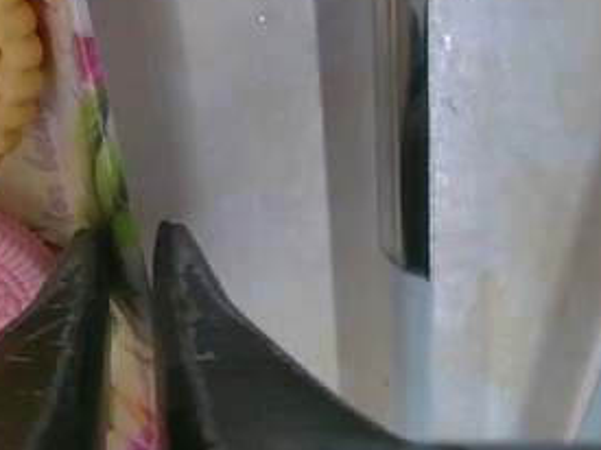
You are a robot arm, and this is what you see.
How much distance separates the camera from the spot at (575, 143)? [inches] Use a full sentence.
The spot at (575, 143) sits 6.3in from the camera.
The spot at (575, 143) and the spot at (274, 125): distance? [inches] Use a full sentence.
The estimated distance from the spot at (274, 125) to the spot at (575, 143) is 1.9in.
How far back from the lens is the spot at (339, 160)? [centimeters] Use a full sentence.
From where the picture was taken, the spot at (339, 160) is about 15.7cm away.
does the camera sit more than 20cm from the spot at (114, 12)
nope
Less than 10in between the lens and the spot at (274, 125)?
yep
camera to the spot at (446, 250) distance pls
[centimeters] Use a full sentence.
From where the picture was taken, the spot at (446, 250) is about 16.6cm away.
